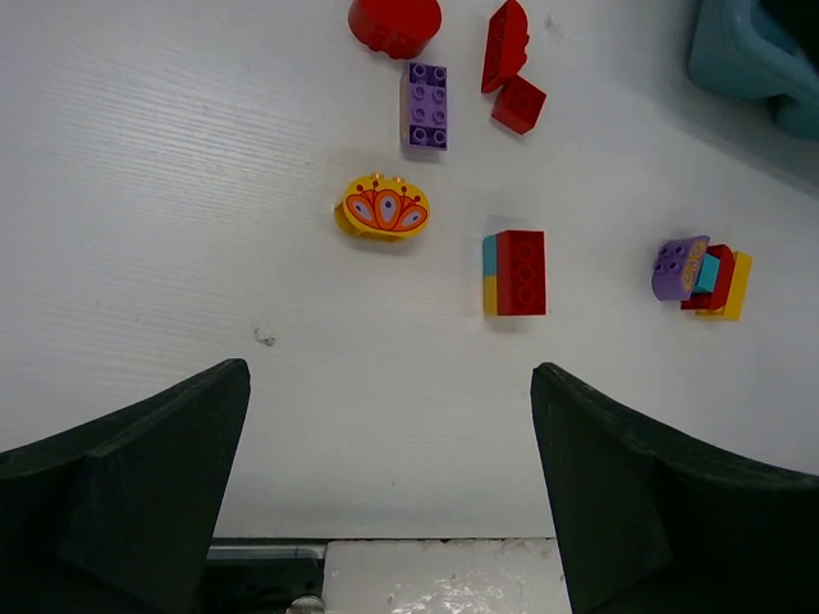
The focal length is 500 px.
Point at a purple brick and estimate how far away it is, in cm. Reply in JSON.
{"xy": [678, 262], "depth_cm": 43.8}
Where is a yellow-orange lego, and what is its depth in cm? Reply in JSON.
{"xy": [385, 210], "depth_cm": 34.3}
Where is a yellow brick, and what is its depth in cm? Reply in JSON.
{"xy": [732, 312], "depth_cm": 45.5}
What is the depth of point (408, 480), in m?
0.384
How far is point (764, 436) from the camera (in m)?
0.511
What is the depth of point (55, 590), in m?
0.071
